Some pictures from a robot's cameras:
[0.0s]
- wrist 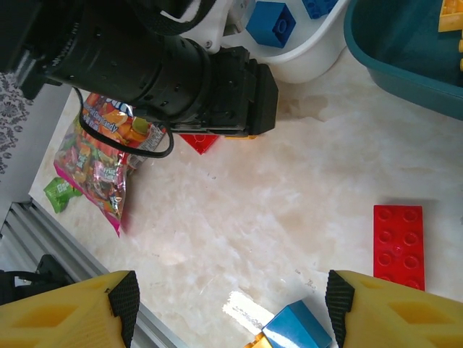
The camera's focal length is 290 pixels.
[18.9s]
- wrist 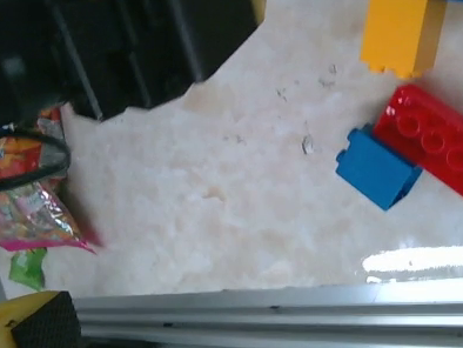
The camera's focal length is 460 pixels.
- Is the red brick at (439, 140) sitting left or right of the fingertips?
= right
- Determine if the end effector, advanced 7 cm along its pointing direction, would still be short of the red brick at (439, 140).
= yes
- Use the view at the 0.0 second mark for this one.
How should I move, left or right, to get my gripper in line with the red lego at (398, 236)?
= right
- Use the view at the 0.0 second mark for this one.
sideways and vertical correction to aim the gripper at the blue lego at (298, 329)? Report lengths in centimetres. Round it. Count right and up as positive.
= 5, -12
